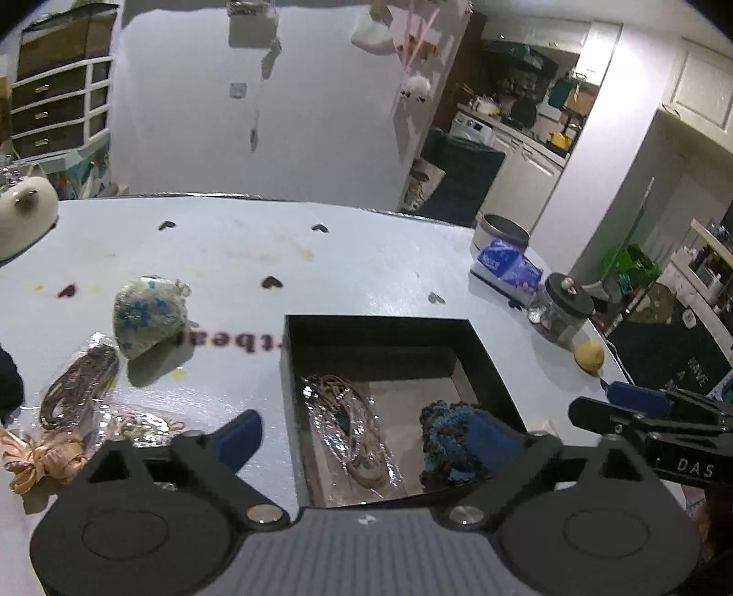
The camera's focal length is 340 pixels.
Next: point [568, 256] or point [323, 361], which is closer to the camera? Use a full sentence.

Comparing how far point [568, 256] and point [323, 361] are from the camera, the nearer is point [323, 361].

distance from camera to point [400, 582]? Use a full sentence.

The estimated depth of point [400, 582] from the camera is 43 mm.

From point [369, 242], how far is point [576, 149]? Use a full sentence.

distance from point [369, 242] to point [576, 149] is roughly 1815 mm

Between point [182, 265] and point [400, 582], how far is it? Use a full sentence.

In the real scene, point [400, 582] and point [182, 265] are separated by 473 mm, point to point.

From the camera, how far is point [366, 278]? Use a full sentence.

The photo places point [366, 278] at a depth of 494 mm.

